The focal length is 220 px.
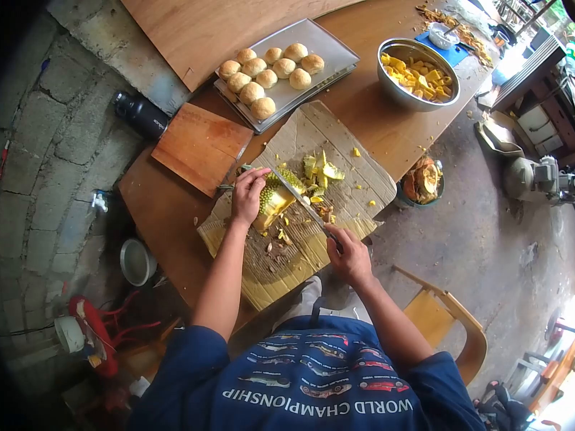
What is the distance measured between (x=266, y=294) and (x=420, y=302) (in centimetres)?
77.6

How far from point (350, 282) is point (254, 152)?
1.639 feet

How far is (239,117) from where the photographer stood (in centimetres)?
72.6

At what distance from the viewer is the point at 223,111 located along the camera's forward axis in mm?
752

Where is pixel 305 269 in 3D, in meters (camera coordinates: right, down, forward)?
(0.052, 0.163, 0.655)

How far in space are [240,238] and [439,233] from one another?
1517 mm

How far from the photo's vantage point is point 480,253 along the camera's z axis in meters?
1.295

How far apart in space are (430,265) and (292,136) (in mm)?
1367

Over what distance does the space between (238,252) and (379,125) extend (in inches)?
24.40

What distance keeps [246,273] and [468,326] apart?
3.269ft

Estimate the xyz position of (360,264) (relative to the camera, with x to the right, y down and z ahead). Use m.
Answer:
(0.152, 0.103, 0.437)

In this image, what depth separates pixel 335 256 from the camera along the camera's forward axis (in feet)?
1.548

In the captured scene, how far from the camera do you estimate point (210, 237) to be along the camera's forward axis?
0.665 metres

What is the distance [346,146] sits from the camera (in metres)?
0.680

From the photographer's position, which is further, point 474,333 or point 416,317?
point 416,317

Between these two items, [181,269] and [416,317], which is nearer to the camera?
[181,269]

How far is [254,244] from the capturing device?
683mm

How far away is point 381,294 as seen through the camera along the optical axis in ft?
1.371

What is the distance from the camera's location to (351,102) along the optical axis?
70.8 cm

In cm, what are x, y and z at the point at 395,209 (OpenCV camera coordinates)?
(74.2, -4.0, 140.6)
